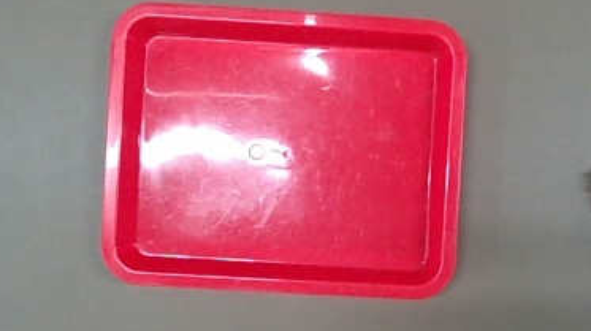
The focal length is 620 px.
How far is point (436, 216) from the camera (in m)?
0.595
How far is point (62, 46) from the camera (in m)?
0.594
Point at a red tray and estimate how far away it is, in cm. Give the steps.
Position in the image: (282, 159)
Edge pixels: (108, 141), (460, 161)
Span in pixels = √((460 − 108)² + (161 − 141)²) = 353 px
Actual span ≈ 33.0 cm
Distance = focal length × actual span / span in pixels = 620 × 33.0 / 353 = 58.0 cm
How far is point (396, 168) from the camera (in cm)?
60.6
